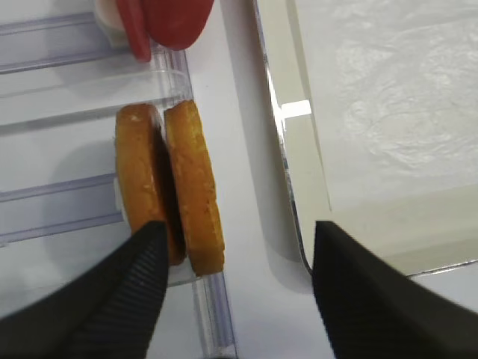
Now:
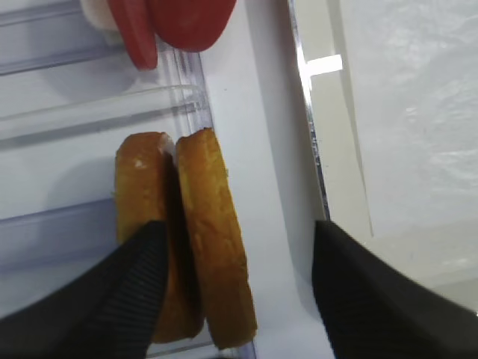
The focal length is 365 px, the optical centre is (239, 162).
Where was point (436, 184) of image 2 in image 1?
[382, 166]
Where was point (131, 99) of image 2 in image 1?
[128, 92]
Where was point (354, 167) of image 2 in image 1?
[314, 151]
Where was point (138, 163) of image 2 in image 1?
[134, 117]
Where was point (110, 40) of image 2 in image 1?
[114, 42]
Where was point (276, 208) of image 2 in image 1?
[249, 185]
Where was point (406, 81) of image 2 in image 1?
[354, 82]
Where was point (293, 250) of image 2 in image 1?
[263, 222]
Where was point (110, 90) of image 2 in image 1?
[110, 85]
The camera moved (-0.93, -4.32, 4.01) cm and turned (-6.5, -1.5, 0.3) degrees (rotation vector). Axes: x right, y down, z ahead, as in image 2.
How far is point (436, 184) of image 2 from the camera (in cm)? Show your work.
Same point in image 1: (382, 166)
Lens distortion: small
Without the rotation = (382, 166) rotated by (6.5, 1.5, -0.3) degrees = (394, 123)
Parallax in y = 123 - 184 = -61 px
Pixels from centre = 123 - 162 = -39 px
Depth = (focal length * move down - pixels from centre * move ahead) / parallax = (365 * (-4.32) - (-39) * 4.01) / (-61) = (-1576.8 - (-156.39)) / (-61) = -1420.41 / (-61) = 23.3 cm
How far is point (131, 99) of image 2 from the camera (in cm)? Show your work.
Same point in image 1: (128, 92)
Lens distortion: small
Without the rotation = (128, 92) rotated by (6.5, 1.5, -0.3) degrees = (135, 49)
Parallax in y = 49 - 99 = -50 px
Pixels from centre = 49 - 162 = -113 px
Depth = (focal length * move down - pixels from centre * move ahead) / parallax = (365 * (-4.32) - (-113) * 4.01) / (-50) = (-1576.8 - (-453.13)) / (-50) = -1123.67 / (-50) = 22.5 cm
